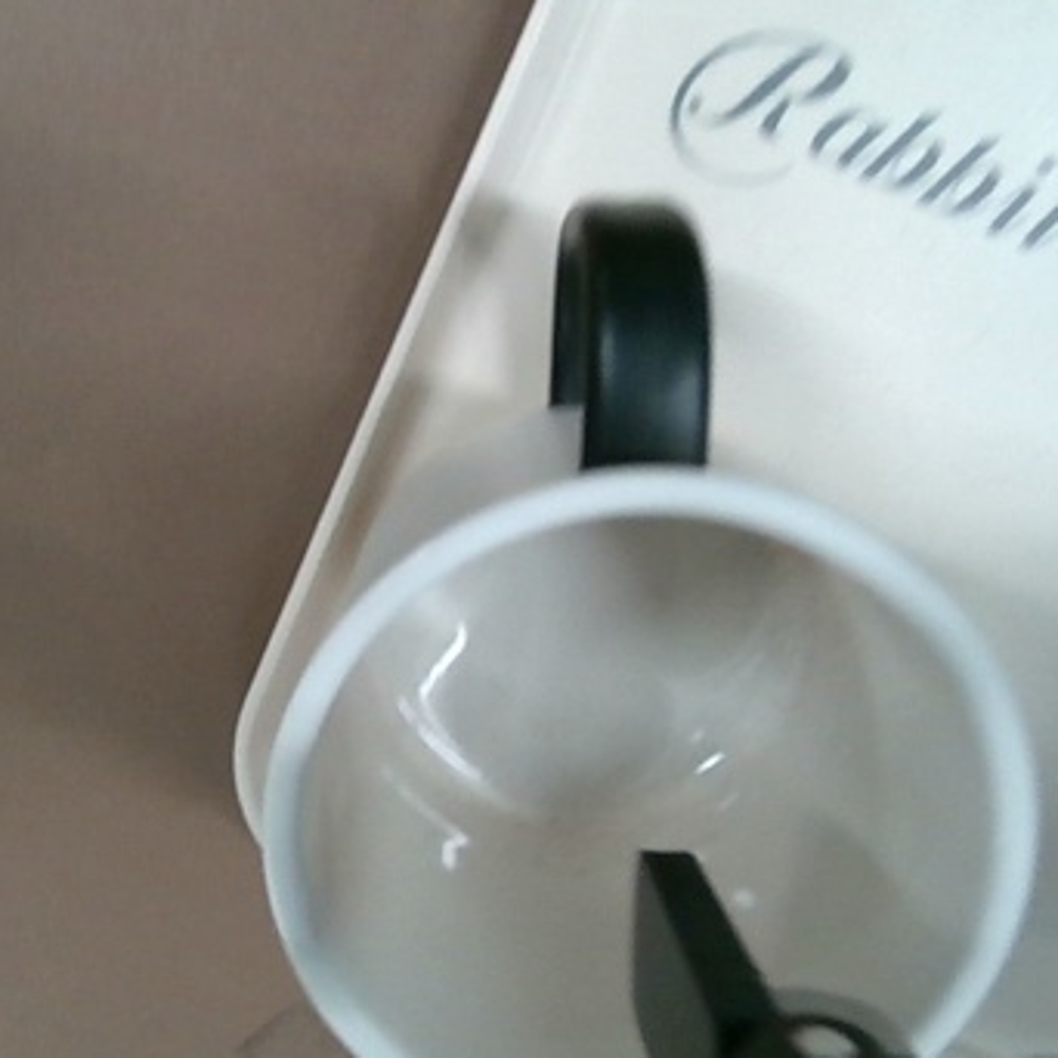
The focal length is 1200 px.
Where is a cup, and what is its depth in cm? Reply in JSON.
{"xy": [604, 648], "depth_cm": 23.1}
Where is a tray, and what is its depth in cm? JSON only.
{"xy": [1003, 131], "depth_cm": 20.7}
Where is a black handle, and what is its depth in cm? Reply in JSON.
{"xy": [632, 307], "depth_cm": 15.0}
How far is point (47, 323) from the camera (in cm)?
22.9
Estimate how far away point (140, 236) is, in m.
0.22
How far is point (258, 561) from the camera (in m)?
0.24
